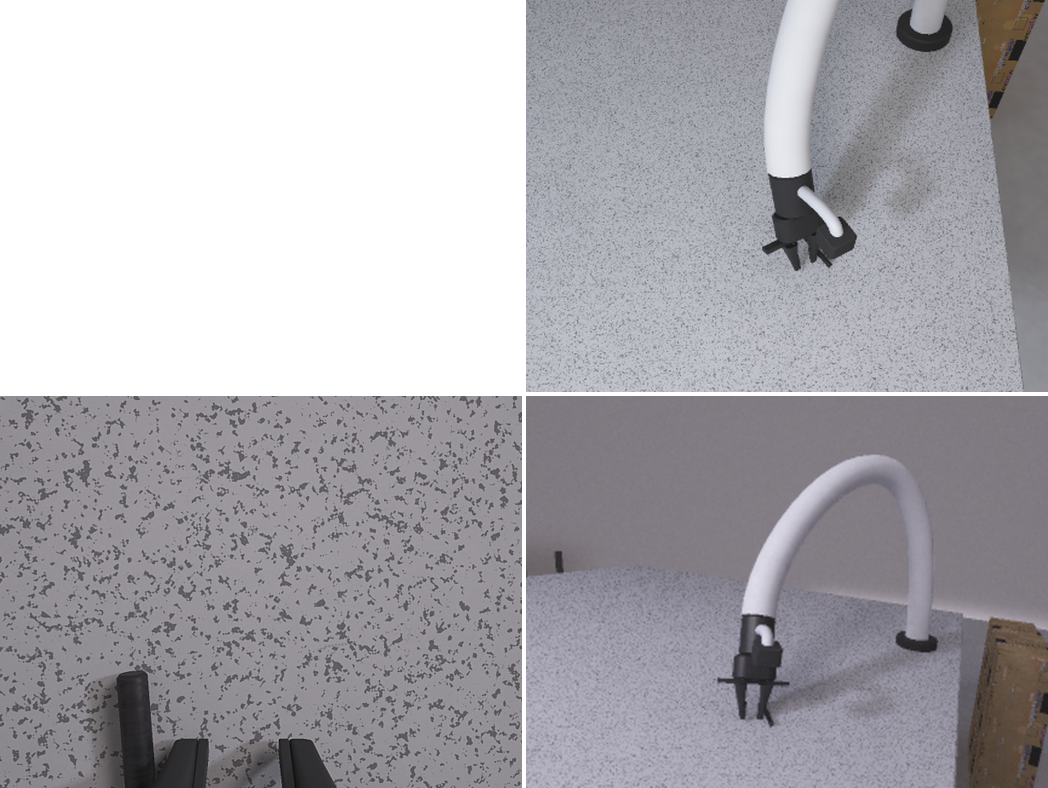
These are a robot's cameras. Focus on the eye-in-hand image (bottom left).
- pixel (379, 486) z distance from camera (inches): 4.0
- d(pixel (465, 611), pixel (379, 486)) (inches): 1.5
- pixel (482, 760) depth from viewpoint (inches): 4.2
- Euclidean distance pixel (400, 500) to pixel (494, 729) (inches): 2.4
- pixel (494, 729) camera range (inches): 4.2
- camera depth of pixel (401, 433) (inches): 4.1
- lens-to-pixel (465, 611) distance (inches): 4.1
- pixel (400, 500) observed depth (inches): 4.0
